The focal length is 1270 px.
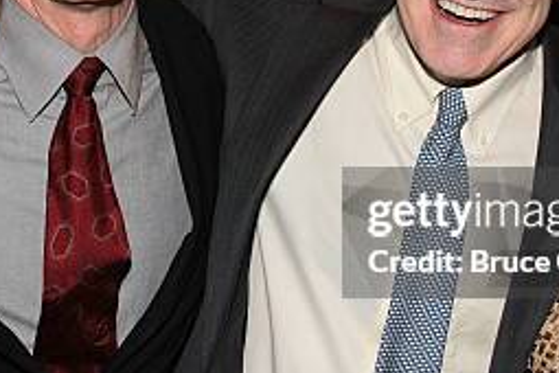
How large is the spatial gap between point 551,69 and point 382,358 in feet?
1.97

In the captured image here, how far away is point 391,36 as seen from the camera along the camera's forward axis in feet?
7.63

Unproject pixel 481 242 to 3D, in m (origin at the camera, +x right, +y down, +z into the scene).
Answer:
(0.34, 0.09, 2.19)

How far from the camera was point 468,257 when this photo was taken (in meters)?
2.18

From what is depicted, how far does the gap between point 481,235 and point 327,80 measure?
0.37m

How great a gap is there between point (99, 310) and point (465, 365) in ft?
2.05

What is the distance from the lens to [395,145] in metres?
2.25

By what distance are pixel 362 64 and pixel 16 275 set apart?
736mm

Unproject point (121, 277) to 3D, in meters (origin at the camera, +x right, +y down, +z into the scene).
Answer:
(-0.26, 0.15, 2.07)

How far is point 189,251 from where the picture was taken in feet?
7.07

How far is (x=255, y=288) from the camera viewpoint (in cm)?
225

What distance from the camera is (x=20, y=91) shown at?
2044 millimetres

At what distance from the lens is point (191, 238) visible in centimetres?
217

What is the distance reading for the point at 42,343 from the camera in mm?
2021

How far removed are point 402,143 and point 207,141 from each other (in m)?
0.34

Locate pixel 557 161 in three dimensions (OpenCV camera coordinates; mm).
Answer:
(473, -44, 2190)

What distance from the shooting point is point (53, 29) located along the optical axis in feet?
7.01

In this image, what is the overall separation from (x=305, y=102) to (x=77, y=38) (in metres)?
0.41
